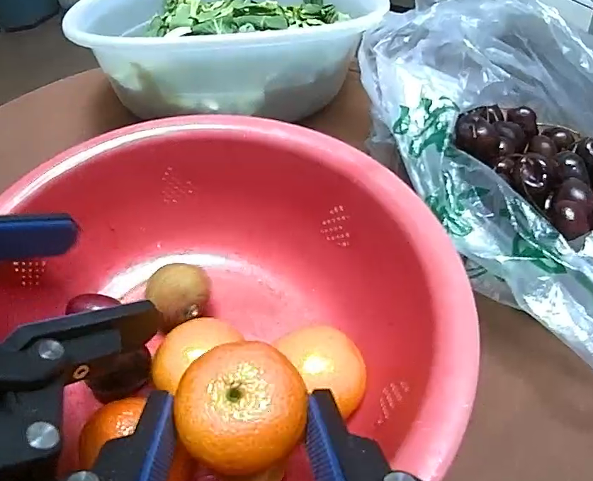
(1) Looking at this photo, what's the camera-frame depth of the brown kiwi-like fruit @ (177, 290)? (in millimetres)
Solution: 161mm
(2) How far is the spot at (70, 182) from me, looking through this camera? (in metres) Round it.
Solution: 0.17m
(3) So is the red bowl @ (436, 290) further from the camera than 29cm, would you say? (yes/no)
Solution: no
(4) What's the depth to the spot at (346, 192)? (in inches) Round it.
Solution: 7in
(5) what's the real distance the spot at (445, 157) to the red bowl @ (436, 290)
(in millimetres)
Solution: 82mm
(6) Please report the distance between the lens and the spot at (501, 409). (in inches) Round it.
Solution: 6in
